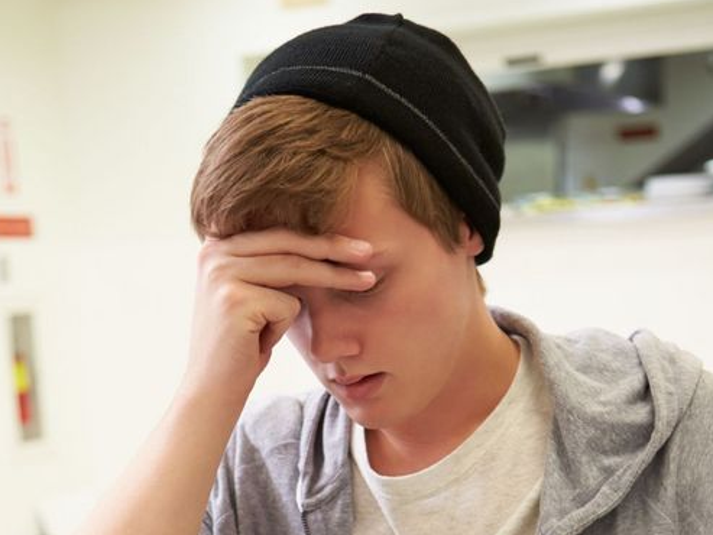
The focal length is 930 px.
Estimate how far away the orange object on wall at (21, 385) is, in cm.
429.3
